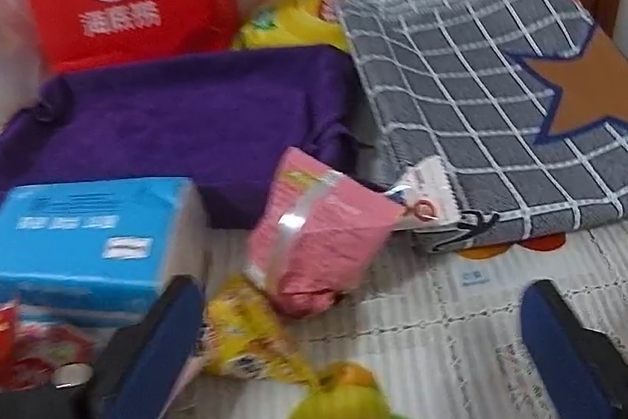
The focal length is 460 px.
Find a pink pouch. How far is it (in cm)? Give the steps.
Location: (320, 229)
Opposite edges: (262, 216), (363, 271)
Span in pixels = sqrt((363 - 262)^2 + (271 - 216)^2) = 115 px
Actual span: about 6.3 cm
Distance from the camera = focal length * actual span / span in pixels = 460 * 6.3 / 115 = 25.2 cm
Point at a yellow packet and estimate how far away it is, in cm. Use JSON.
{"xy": [246, 343], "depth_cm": 20.5}
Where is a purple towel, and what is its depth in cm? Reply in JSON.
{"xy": [216, 121], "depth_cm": 41.4}
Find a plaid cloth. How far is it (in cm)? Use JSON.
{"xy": [432, 43], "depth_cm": 44.6}
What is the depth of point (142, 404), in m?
0.076
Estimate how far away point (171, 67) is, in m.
0.454
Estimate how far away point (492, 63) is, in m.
0.421
